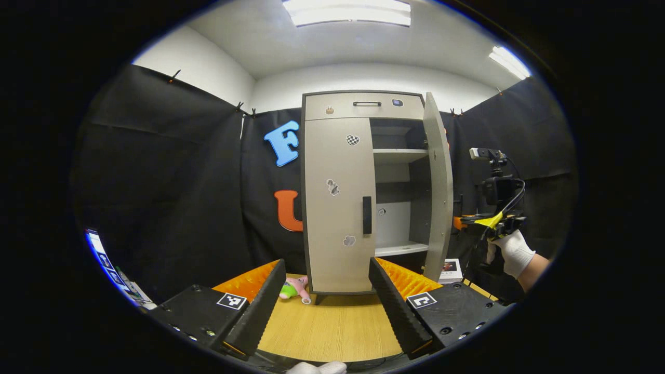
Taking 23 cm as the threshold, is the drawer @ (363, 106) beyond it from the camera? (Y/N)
Y
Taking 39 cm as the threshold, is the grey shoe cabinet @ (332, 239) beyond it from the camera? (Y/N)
Y
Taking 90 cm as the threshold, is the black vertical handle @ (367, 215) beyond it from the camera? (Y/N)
N
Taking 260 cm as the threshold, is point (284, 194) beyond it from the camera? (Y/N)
N
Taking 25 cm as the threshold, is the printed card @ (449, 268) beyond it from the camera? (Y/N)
Y
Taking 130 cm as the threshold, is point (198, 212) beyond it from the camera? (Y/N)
N
